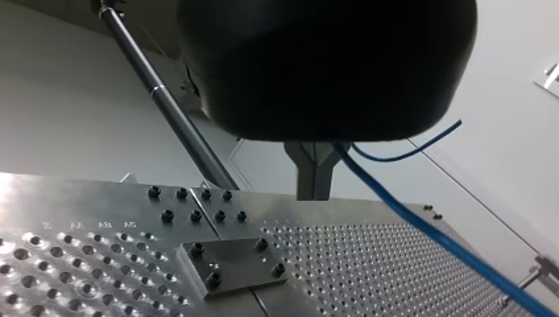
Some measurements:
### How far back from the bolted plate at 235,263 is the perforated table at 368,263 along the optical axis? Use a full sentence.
Relative to the camera, the perforated table at 368,263 is deeper than the bolted plate at 235,263 by 6.7 inches.

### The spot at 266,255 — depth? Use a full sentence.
In camera coordinates, the spot at 266,255 has a depth of 15.0 inches.

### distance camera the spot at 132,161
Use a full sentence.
The estimated depth of the spot at 132,161 from the camera is 64.1 inches.

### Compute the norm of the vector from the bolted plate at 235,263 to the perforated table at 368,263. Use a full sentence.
Taking depth into account, the bolted plate at 235,263 and the perforated table at 368,263 are 9.0 inches apart.

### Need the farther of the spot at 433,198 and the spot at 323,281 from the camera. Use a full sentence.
From the camera's viewpoint, the farther of the spot at 433,198 and the spot at 323,281 is the spot at 433,198.

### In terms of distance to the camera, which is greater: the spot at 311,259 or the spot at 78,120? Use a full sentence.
Comparing the spot at 78,120 and the spot at 311,259, the more distant object is the spot at 78,120.

